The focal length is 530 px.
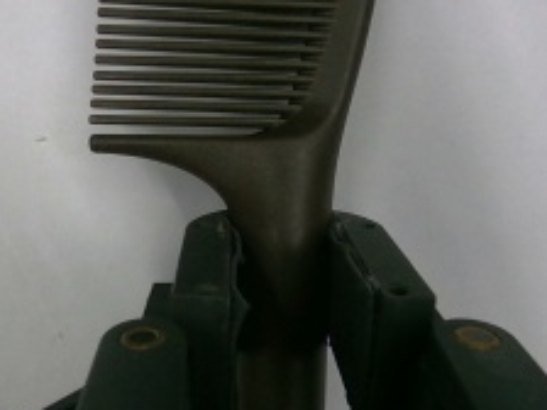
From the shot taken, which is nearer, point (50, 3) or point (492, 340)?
point (492, 340)

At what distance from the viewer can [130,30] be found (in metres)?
0.090

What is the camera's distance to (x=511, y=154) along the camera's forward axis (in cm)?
12.6

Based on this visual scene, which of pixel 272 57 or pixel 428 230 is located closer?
pixel 272 57

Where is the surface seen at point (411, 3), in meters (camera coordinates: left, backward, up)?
(-0.030, -0.119, 0.044)

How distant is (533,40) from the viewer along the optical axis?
0.408ft

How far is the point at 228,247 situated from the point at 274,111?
0.026m

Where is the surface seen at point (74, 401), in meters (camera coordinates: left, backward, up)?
(0.025, -0.064, -0.025)

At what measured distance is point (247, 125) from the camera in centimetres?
9.3

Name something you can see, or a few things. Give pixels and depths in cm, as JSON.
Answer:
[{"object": "comb", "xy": [245, 54], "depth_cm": 9.3}]

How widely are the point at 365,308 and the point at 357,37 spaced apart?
0.047m

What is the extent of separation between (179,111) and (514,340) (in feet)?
0.205

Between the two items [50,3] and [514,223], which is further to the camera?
[514,223]

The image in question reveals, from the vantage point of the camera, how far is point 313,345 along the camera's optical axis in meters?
0.092

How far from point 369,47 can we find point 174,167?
53 mm

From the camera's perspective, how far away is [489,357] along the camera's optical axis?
2.62 inches

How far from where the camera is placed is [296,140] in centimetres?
9.0

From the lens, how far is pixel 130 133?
0.097 metres
